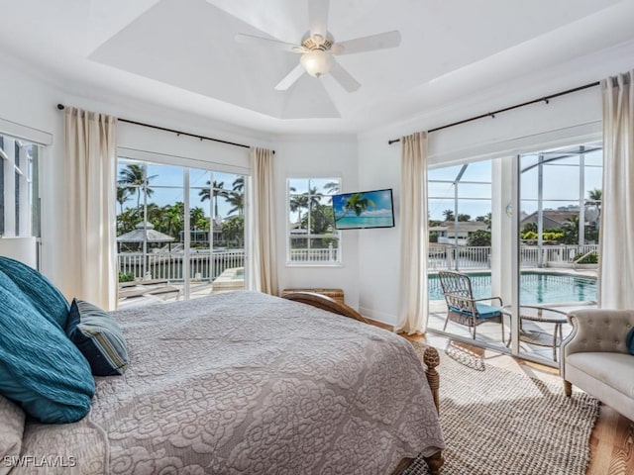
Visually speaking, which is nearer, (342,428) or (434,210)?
(342,428)

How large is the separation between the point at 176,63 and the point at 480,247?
3.94 meters

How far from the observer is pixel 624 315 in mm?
2213

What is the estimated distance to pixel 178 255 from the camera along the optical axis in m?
3.96

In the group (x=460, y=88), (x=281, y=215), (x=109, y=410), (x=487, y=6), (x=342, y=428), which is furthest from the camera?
(x=281, y=215)

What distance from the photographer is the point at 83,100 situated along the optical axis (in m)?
3.13

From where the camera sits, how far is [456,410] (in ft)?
7.21

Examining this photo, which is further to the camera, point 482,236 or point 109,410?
point 482,236

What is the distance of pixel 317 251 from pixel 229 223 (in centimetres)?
138

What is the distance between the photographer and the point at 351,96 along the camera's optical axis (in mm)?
3547

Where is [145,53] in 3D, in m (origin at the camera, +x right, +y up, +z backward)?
(-1.52, 1.62, -2.74)

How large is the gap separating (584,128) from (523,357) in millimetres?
2203

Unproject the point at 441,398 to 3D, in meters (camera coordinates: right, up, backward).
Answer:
(0.94, -1.22, -2.34)

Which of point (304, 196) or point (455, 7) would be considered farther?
point (304, 196)

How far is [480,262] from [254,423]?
3.73 meters

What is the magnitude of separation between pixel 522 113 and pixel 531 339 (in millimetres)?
2267

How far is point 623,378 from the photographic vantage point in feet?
6.12

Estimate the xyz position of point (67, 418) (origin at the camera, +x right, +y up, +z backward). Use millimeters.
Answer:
(-714, -518, -890)

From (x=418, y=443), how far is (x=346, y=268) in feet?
10.8

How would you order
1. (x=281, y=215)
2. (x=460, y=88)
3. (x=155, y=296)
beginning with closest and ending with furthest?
(x=460, y=88) → (x=155, y=296) → (x=281, y=215)

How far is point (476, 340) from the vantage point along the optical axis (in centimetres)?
359

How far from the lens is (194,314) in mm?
2039

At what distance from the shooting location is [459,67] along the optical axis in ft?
8.99
